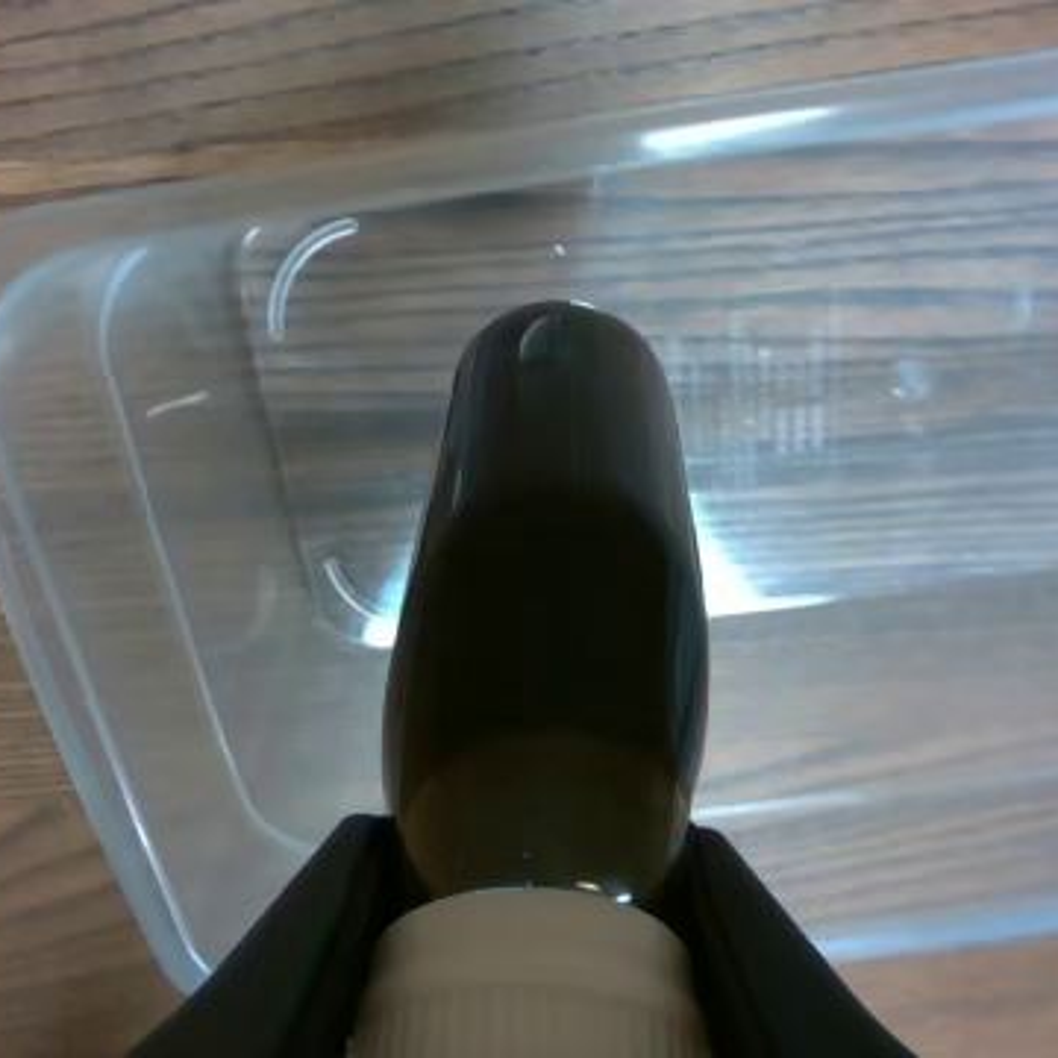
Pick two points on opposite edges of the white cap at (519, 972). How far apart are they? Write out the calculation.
Physical size: about 2.4 cm
Endpoints: (371, 972), (689, 972)
Size in the image = 689 - 371 = 318 px
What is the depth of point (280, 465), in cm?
22.3
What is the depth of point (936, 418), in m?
0.23
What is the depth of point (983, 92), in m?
0.20
